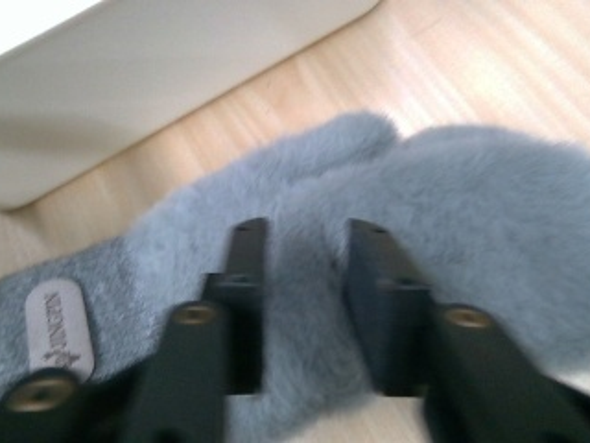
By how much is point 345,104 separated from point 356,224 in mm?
123

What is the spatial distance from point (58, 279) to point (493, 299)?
0.419 ft

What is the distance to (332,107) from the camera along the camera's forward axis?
20.9 cm

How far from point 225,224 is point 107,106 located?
0.085m

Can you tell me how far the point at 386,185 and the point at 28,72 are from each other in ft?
0.398

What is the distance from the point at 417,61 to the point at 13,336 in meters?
0.212

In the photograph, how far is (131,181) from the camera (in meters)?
0.207

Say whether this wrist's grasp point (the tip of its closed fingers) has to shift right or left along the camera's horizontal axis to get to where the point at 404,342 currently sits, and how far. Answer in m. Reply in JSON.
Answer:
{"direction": "right", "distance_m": 0.019}

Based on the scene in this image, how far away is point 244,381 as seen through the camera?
79mm

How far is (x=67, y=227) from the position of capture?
0.203m

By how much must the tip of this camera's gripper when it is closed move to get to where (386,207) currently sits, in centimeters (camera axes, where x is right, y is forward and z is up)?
(2.6, 0.7, 1.1)

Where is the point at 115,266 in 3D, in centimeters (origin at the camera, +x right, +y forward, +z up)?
(-5.4, 11.7, -1.4)

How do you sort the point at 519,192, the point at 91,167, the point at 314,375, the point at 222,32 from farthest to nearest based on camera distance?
the point at 91,167 → the point at 222,32 → the point at 519,192 → the point at 314,375

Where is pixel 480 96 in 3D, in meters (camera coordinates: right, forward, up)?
(0.091, 0.204, 0.061)

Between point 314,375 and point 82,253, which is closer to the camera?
point 314,375

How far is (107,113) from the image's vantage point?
0.167m

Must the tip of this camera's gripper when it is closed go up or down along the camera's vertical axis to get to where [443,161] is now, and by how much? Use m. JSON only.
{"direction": "up", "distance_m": 0.025}

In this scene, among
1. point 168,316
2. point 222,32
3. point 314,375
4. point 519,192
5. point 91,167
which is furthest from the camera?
point 91,167

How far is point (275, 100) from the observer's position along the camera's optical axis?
0.213 metres

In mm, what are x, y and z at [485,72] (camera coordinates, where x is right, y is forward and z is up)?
(95, 207, 74)

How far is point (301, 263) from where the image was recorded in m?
0.110

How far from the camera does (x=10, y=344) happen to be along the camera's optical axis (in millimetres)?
109

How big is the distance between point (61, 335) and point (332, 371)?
7.7cm

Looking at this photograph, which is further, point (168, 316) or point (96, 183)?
point (96, 183)

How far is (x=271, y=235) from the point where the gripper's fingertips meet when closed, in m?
0.009

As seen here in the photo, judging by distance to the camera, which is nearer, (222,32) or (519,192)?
(519,192)

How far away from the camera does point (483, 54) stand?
210 mm
